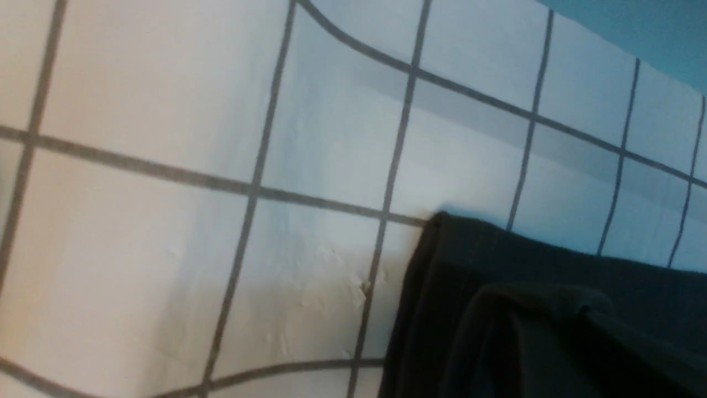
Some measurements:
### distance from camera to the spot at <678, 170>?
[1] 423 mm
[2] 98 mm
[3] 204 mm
[3]

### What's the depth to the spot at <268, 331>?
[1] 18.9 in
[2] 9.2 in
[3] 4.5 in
[3]

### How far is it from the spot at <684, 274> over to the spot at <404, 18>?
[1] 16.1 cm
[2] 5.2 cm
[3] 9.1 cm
[1]

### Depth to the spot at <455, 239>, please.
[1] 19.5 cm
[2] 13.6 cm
[2]

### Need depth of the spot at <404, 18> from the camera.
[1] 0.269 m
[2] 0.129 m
[2]

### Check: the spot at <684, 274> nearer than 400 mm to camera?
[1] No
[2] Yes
[2]

